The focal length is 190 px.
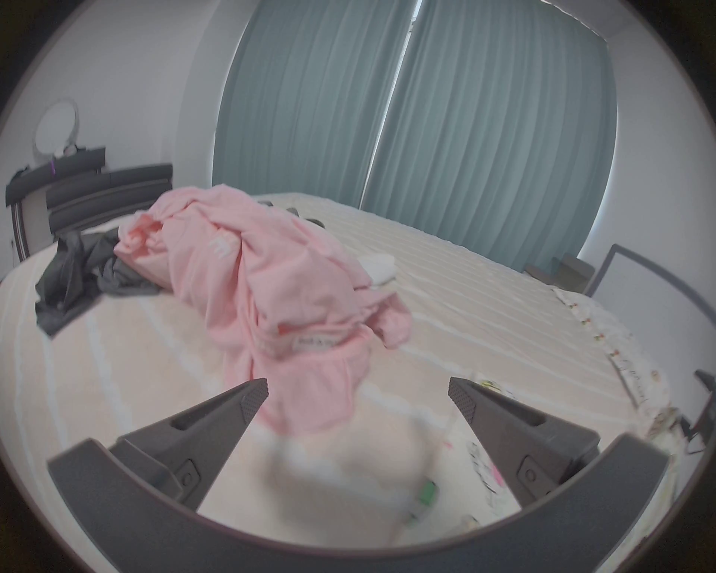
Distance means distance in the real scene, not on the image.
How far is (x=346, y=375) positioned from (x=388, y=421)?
2.18 inches

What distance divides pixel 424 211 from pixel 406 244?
2.301 feet

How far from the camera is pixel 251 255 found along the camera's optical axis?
131 millimetres

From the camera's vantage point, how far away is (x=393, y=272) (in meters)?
0.380

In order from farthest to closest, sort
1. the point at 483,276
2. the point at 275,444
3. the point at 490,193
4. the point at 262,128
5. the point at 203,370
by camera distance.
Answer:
the point at 262,128 > the point at 490,193 > the point at 483,276 > the point at 203,370 > the point at 275,444

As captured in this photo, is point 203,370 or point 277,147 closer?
point 203,370

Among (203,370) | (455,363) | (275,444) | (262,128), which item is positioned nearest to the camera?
(275,444)

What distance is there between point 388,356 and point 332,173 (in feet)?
4.549

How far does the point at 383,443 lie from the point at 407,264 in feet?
1.314

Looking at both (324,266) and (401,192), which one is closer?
(324,266)

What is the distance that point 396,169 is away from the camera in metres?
1.121

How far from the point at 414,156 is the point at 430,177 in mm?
166

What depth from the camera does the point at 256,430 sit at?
111mm

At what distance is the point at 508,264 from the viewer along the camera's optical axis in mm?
1134

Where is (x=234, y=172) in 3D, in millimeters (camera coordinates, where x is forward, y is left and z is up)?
(1500, 1185, 1101)

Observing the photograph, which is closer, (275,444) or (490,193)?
(275,444)

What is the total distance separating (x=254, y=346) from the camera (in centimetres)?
11.6

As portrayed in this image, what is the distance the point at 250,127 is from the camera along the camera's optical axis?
49.49 inches

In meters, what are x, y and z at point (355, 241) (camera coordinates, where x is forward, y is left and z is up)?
(0.516, 0.004, 0.123)

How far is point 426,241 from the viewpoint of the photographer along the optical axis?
757 millimetres

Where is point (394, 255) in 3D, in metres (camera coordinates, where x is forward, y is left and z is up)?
(0.501, -0.098, 0.081)

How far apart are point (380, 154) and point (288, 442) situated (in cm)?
140.3

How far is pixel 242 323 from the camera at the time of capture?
0.384 feet
